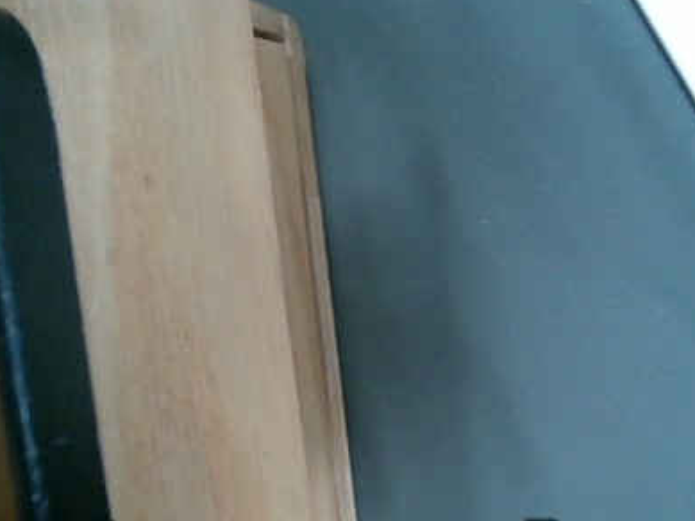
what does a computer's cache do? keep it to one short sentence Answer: it keeps often-used data close by so the computer can get to it faster.
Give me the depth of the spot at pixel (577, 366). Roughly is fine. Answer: 13 inches.
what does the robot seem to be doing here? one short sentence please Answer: it's hard to tell for sure, but the camera seems to be up close to a wooden object, maybe to handle it.
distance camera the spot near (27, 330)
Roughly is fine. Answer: 4 inches.
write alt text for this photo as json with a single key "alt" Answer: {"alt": "close-up of a light wooden object with a dark rounded part on the left, next to a plain grey surface"}
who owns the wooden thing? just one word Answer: unknown
